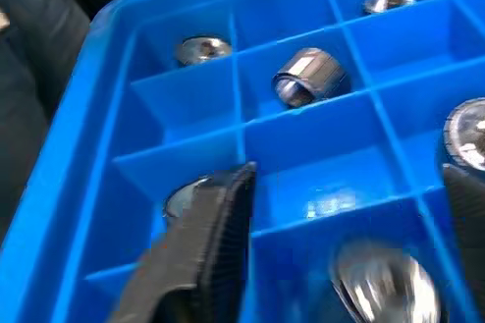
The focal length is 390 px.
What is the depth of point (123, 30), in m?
0.20
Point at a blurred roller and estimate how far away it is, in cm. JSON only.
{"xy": [387, 295], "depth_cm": 9.9}
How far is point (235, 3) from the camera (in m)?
0.20
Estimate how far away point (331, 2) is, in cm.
19.5
